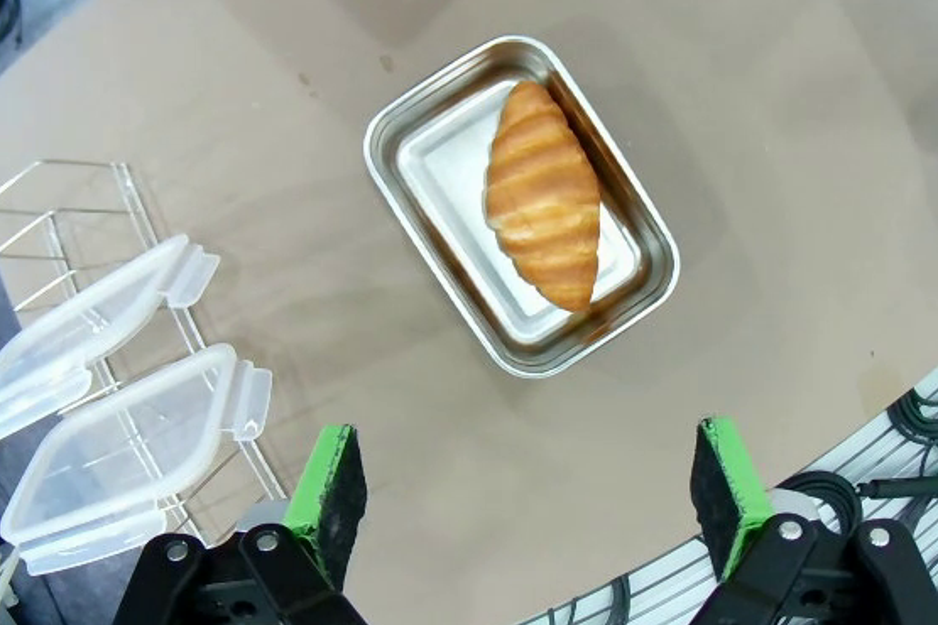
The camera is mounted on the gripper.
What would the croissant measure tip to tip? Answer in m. 0.119 meters
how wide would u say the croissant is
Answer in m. 0.070 meters
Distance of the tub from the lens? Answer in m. 0.365 meters
